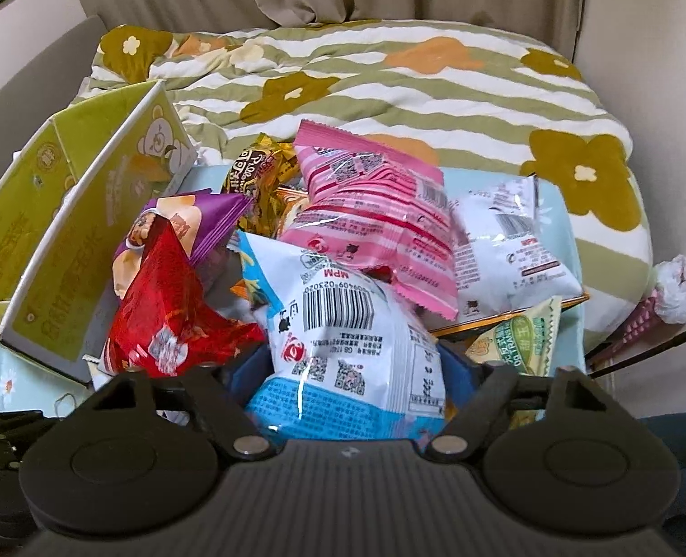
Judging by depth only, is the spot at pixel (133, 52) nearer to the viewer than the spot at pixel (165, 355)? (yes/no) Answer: no
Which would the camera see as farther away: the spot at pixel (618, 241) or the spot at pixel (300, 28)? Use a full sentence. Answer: Seen from the camera, of the spot at pixel (618, 241) and the spot at pixel (300, 28) the further one is the spot at pixel (300, 28).
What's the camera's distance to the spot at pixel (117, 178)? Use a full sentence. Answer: Looking through the camera, the spot at pixel (117, 178) is about 0.247 metres away.
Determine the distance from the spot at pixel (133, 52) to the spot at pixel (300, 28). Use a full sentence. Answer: The spot at pixel (300, 28) lies at a distance from the spot at pixel (133, 52) of about 0.618 metres.
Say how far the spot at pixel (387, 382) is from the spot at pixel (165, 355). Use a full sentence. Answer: The straight-line distance between the spot at pixel (387, 382) and the spot at pixel (165, 355) is 0.106 metres.
